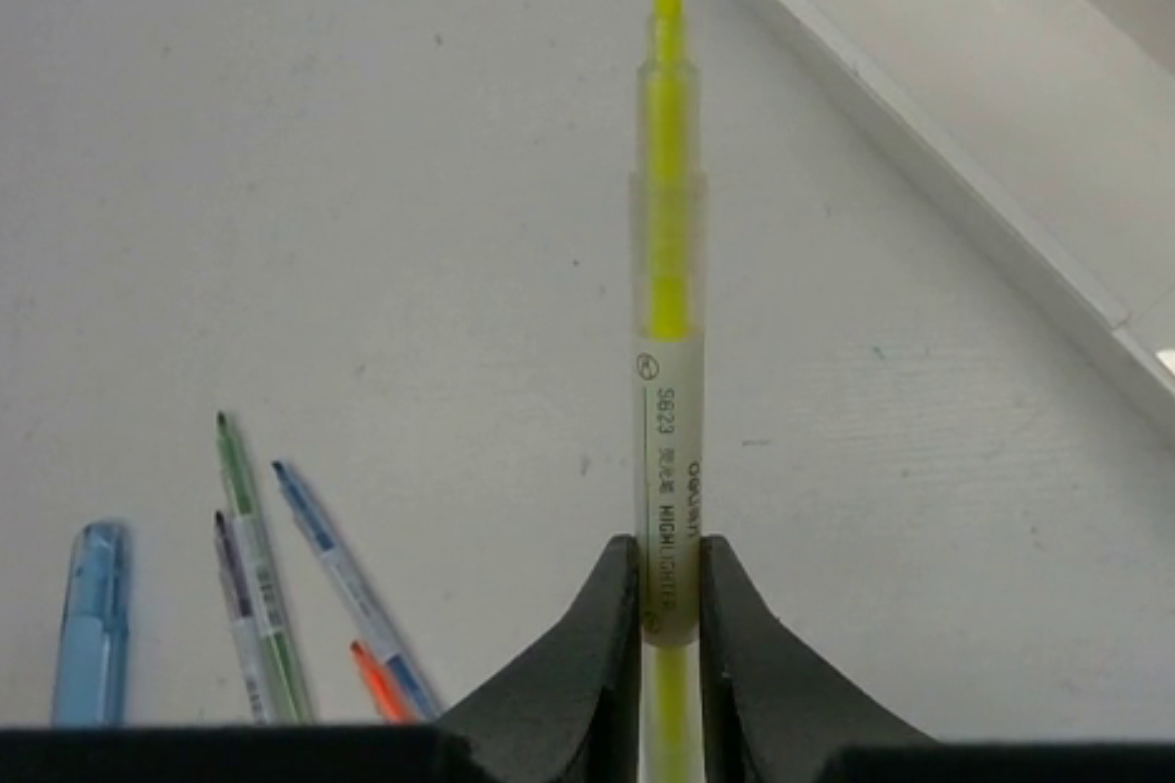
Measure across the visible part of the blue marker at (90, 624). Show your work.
True size ≈ 2.4 cm
Edge pixels: (63, 622), (126, 627)
Apparent size = sqrt((126 - 63)^2 + (627 - 622)^2) = 63 px
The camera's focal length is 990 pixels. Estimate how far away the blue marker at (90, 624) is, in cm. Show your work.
Depth = focal length * true size / apparent size = 990 * 2.4 / 63 = 37.7 cm
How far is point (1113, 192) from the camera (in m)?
0.327
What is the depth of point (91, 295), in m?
0.425
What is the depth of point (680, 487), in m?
0.134
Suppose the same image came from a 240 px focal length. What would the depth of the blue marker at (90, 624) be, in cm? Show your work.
Depth = focal length * true size / apparent size = 240 * 2.4 / 63 = 9.1 cm
